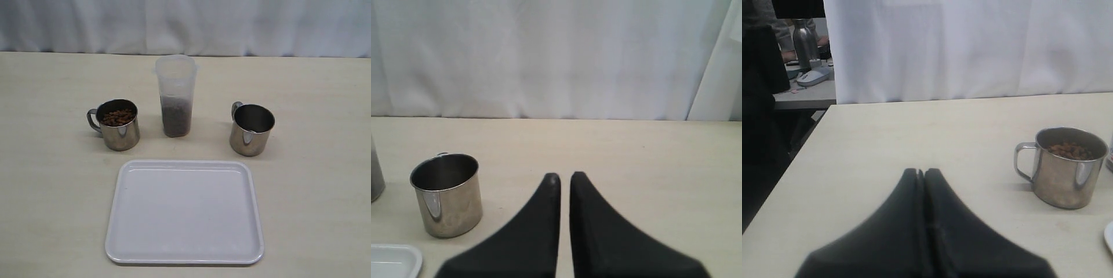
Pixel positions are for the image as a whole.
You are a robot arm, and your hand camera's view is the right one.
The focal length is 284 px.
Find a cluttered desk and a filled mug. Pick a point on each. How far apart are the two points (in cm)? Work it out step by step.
Cluttered desk: at (805, 90), depth: about 86.7 cm
Filled mug: at (1067, 168), depth: about 34.1 cm
Difference across the image: about 55.3 cm
Depth difference = 86.7 - 34.1 = 52.6 cm
Total distance = sqrt(difference across the image^2 + depth difference^2) = sqrt(55.3^2 + 52.6^2) = 76.3 cm
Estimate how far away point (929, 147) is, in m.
0.517
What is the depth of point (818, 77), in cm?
91.3
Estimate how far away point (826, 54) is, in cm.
109.5
